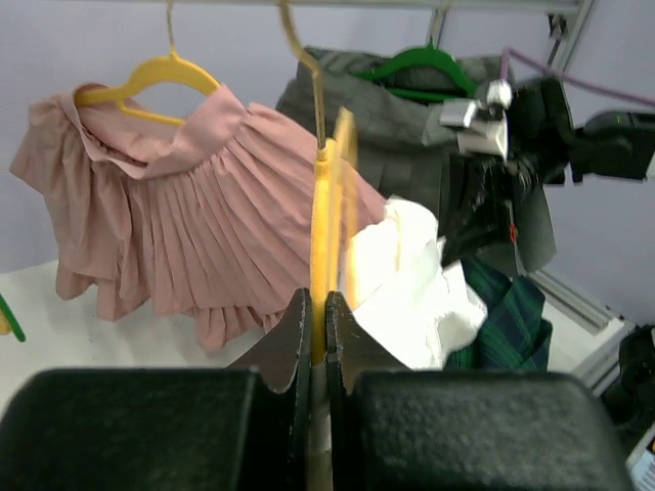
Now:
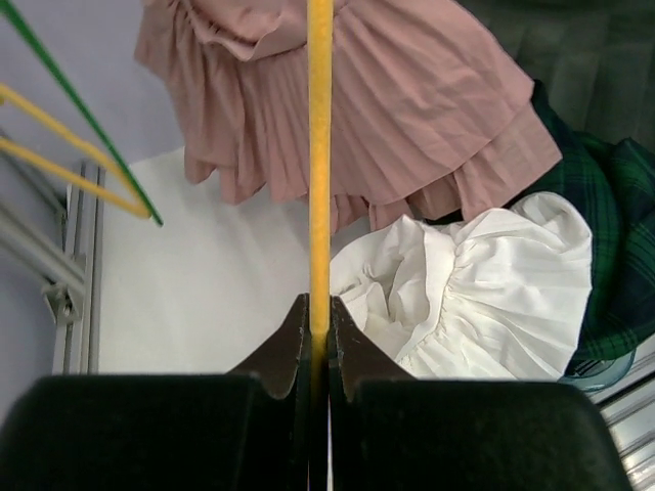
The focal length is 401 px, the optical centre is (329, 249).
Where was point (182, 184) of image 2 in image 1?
[51, 300]
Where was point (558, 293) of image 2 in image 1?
hidden
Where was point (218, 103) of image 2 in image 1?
[103, 217]
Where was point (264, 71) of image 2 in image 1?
[154, 189]
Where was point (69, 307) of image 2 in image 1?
out of view
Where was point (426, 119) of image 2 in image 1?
[306, 233]
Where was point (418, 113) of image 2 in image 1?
[299, 228]
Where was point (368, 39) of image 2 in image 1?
[253, 167]
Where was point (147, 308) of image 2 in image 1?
out of view
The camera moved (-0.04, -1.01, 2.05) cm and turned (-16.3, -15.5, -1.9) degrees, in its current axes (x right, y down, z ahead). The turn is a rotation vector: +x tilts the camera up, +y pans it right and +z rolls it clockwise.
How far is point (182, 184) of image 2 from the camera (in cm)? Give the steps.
In image 1: (51, 300)
Lens distortion: small
Without the rotation = (51, 300) rotated by (16.3, 15.5, 1.9) degrees = (189, 179)
Parallax in x = 189 − 182 = 7 px, too small to triangulate
Estimated depth ≈ 75.7 cm
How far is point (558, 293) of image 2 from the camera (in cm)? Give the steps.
In image 1: hidden, so can't triangulate
Estimated depth ≈ 38.2 cm
